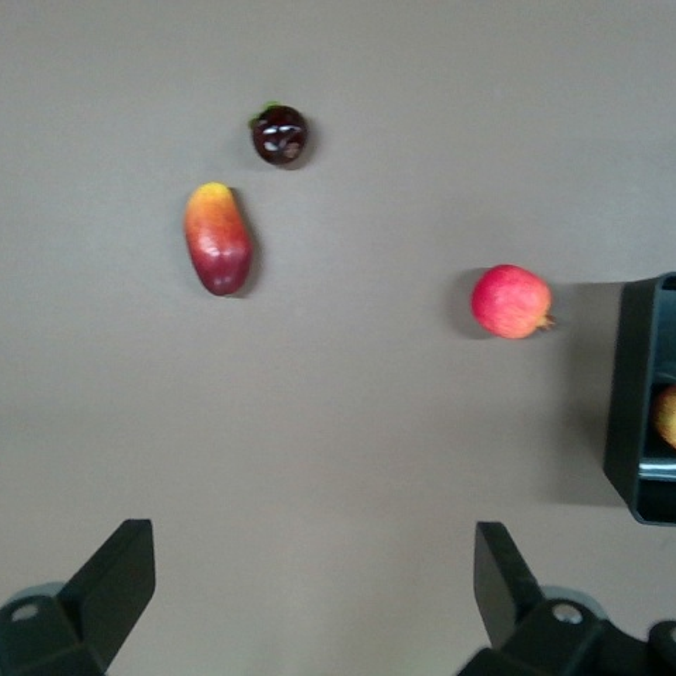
> Where along the depth axis is the dark round fruit, counting from the camera?
A: 38.4 centimetres B: 55.9 centimetres
B
> What width must the gripper clear to close on the dark round fruit?
A: 9.1 centimetres B: 5.8 centimetres
B
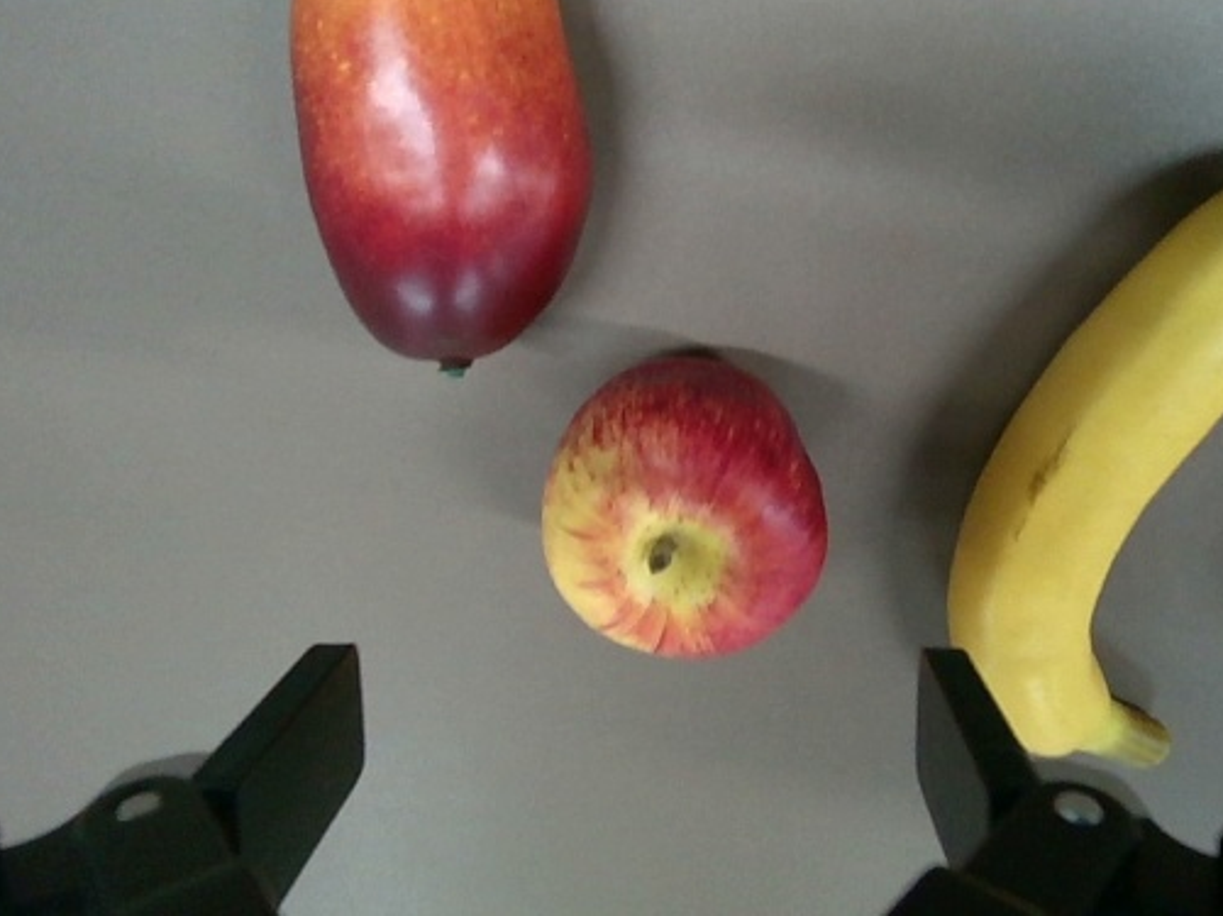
> Where along the depth axis is the apple at (682, 489), counting from the camera?
A: 41.1 centimetres B: 22.0 centimetres C: 76.7 centimetres D: 143.2 centimetres
B
> What width must the gripper clear to close on the apple at (682, 489)?
A: 6.9 centimetres B: 4.0 centimetres
A
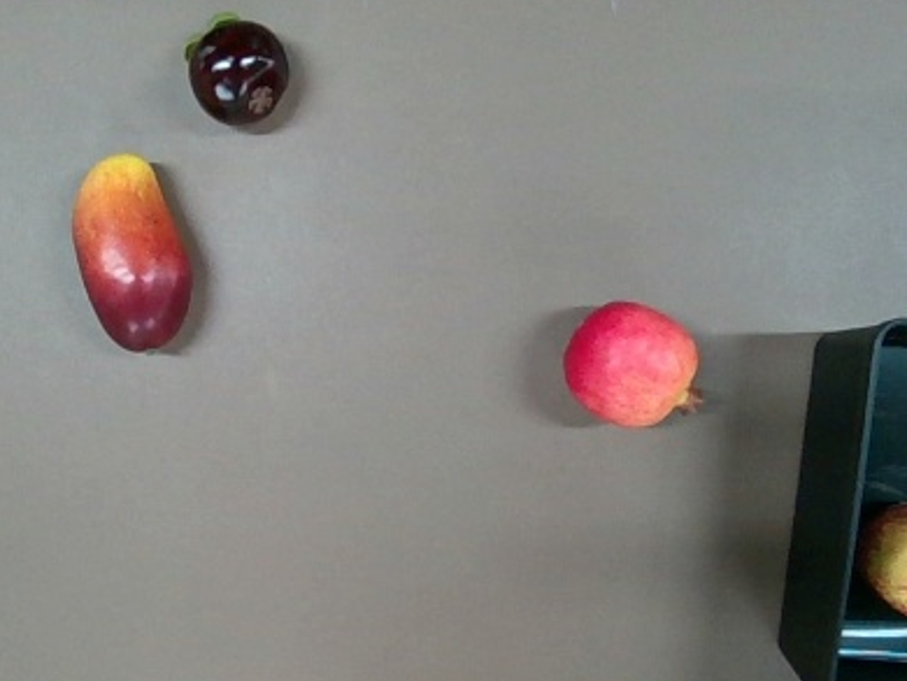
> Where along the depth axis is the dark round fruit, counting from the camera?
A: 365.6 centimetres B: 192.1 centimetres C: 53.1 centimetres D: 101.0 centimetres
C
